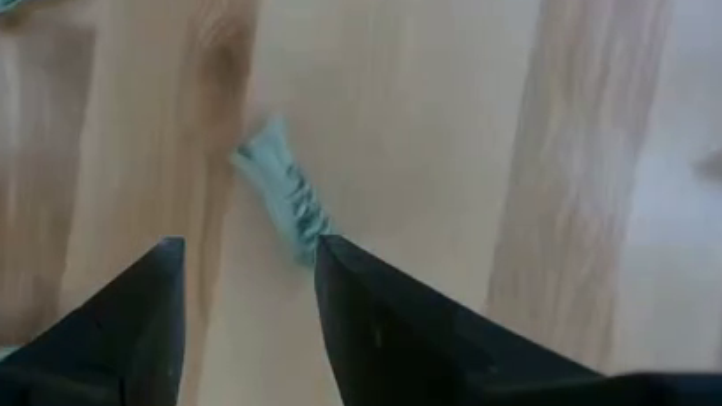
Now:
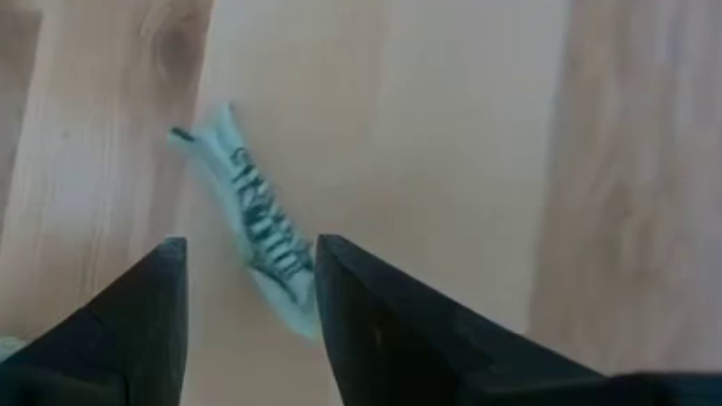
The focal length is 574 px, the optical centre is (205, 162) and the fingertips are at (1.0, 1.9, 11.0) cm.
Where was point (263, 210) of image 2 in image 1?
[315, 218]
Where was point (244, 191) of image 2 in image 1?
[299, 204]
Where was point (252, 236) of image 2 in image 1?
[302, 240]
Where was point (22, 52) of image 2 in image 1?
[80, 67]
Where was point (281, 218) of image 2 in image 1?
[323, 221]
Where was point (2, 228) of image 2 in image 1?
[69, 232]
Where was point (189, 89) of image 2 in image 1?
[237, 102]
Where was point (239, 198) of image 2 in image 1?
[293, 209]
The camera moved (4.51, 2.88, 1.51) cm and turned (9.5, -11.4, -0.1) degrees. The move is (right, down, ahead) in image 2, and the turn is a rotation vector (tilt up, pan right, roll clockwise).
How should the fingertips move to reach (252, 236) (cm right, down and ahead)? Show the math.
Same point in image 1: (302, 240)
Lens distortion: small
Without the rotation = (302, 240) rotated by (-9.5, 11.4, 0.1) degrees = (432, 348)
Disparity in x = 432 - 252 = 180 px
Pixels from centre = 432 - 205 = 227 px
Depth = (focal length * move right - pixels from centre * move ahead) / disparity = (574 * 4.51 - 227 * 1.51) / 180 = (2588.74 - 342.77) / 180 = 2245.97 / 180 = 12.5 cm
Right of the camera = (x - centre x) * depth / focal length = (252 - 205) * 12.5 / 574 = 1.0 cm
Down from the camera = (y - centre y) * depth / focal length = (236 - 162) * 12.5 / 574 = 1.6 cm
From the fingertips = (right, down, depth) - fingertips = (1.0, 1.6, 12.5) - (1.0, 1.9, 11.0) = (0.0, -0.3, 1.5) cm
Is that point where the fingertips would close? no
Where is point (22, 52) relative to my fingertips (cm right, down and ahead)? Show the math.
Same point in image 1: (80, 67)
Lens distortion: small
Without the rotation = (80, 67) rotated by (-9.5, 11.4, 0.1) degrees = (197, 164)
Disparity in x = 197 - 22 = 175 px
Pixels from centre = 197 - 205 = -8 px
Depth = (focal length * move right - pixels from centre * move ahead) / disparity = (574 * 4.51 - (-8) * 1.51) / 175 = (2588.74 - (-12.08)) / 175 = 2600.82 / 175 = 14.9 cm
Right of the camera = (x - centre x) * depth / focal length = (22 - 205) * 14.9 / 574 = -4.8 cm
Down from the camera = (y - centre y) * depth / focal length = (52 - 162) * 14.9 / 574 = -2.9 cm
From the fingertips = (right, down, depth) - fingertips = (-4.8, -2.9, 14.9) - (1.0, 1.9, 11.0) = (-5.8, -4.8, 3.9) cm
Is that point where the fingertips would close? no
